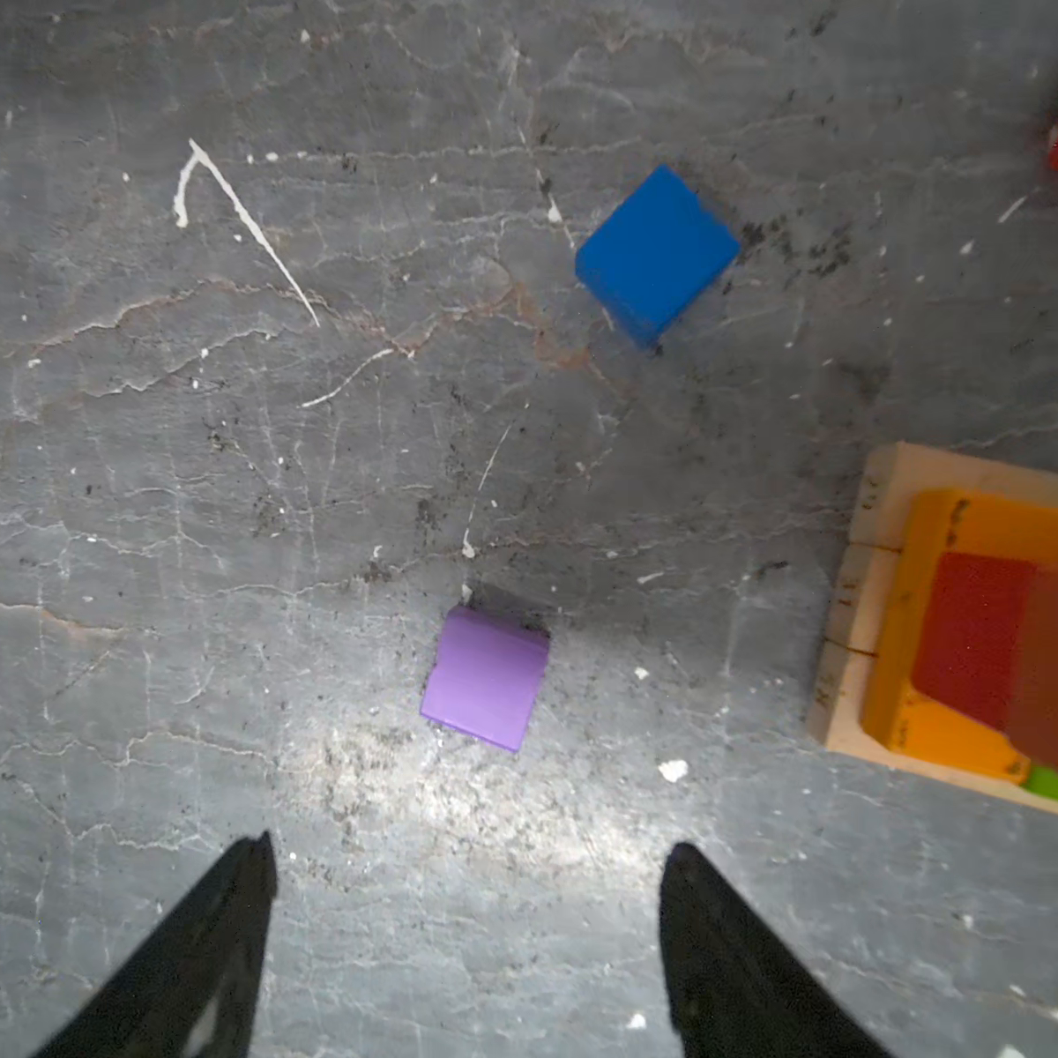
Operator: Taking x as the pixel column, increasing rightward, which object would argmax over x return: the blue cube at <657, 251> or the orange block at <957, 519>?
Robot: the orange block
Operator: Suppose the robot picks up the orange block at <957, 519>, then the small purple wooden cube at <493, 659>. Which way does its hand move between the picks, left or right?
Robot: left
